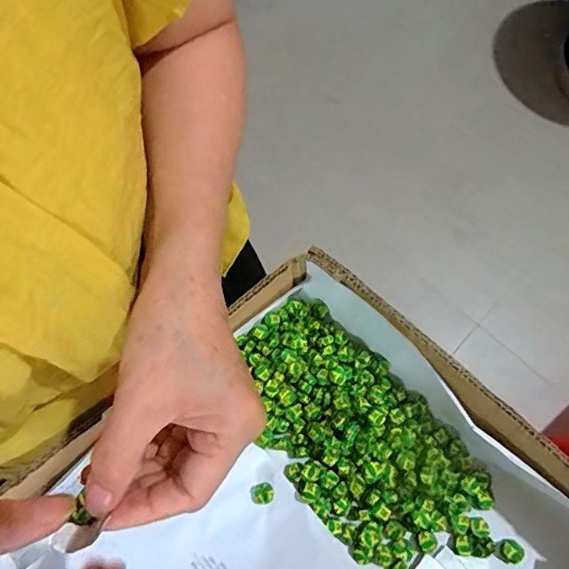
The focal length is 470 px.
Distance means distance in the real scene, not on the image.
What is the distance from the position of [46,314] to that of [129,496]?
89 mm

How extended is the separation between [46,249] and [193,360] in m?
0.07

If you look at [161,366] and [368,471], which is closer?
[161,366]

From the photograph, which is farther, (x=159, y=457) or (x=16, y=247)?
(x=159, y=457)

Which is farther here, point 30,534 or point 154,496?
point 154,496

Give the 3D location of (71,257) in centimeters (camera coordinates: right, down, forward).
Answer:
(-8.6, -1.1, 18.6)

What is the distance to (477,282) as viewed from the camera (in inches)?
33.73

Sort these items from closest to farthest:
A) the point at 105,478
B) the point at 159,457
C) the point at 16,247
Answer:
the point at 16,247 → the point at 105,478 → the point at 159,457

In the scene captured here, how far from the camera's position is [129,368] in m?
0.20

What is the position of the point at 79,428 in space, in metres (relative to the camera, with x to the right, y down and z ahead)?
(-0.134, 0.094, 0.299)

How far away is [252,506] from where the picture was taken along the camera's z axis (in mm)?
318

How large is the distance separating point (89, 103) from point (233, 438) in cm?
14.8

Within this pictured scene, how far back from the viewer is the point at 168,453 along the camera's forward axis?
235 mm

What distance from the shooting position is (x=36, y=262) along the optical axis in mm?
176

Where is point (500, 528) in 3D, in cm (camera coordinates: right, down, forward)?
(13.8, 15.6, 29.9)

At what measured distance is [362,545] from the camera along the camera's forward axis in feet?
0.96

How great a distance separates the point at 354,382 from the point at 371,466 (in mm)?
58

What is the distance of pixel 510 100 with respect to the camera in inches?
36.23

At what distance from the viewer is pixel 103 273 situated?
8.01 inches

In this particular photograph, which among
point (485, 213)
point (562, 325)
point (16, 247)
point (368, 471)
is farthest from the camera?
point (485, 213)

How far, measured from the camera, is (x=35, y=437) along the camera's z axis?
0.30 m

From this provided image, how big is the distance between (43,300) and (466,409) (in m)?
0.25

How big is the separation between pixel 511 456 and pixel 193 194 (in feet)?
0.79
